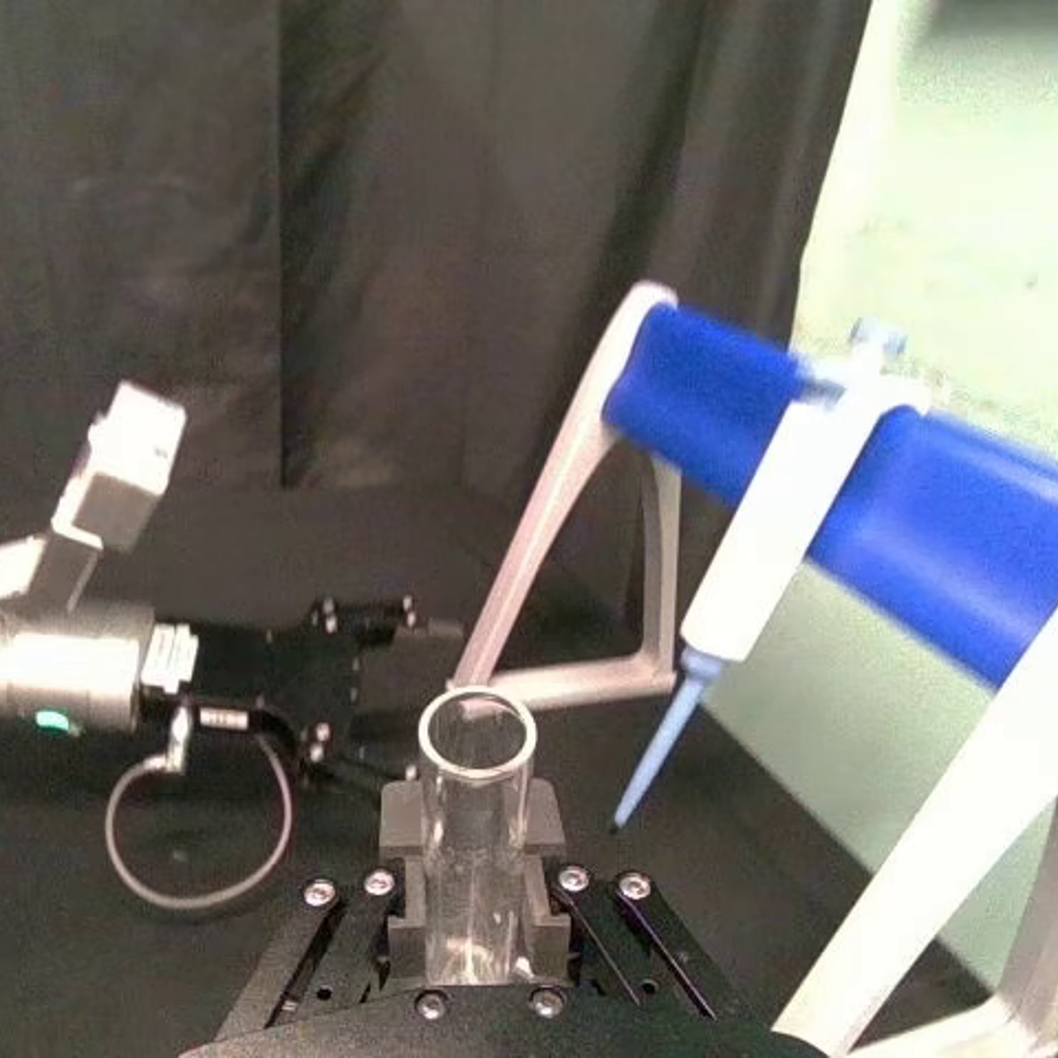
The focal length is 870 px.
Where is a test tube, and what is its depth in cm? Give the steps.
Position in the image: (474, 732)
Edges: (424, 836), (523, 836)
Size in pixels = 523 - 424 = 99 px
Physical size ~ 1.6 cm
Depth = focal length * physical size / size in pixels = 870 * 1.6 / 99 = 14.1 cm
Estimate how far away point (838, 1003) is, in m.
0.302
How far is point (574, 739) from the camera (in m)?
0.553
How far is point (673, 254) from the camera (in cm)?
79.9
